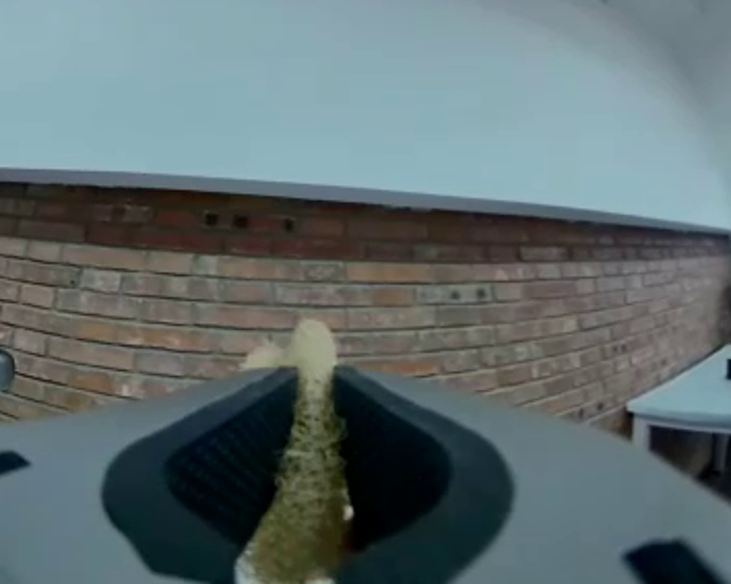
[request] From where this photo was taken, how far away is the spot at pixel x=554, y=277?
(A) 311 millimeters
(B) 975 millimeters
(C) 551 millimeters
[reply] (B) 975 millimeters
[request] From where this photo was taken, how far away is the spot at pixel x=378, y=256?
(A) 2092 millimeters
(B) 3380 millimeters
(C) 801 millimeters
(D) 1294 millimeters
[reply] (C) 801 millimeters
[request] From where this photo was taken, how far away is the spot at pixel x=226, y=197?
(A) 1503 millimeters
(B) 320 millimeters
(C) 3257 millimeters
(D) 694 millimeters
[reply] (D) 694 millimeters
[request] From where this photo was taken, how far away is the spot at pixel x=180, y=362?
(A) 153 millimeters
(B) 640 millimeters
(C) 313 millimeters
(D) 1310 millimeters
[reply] (B) 640 millimeters
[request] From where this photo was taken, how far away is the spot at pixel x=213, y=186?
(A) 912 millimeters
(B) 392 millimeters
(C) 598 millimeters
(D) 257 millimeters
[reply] (C) 598 millimeters
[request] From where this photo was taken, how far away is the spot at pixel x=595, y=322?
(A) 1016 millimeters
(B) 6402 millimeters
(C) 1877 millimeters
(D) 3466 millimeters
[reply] (A) 1016 millimeters
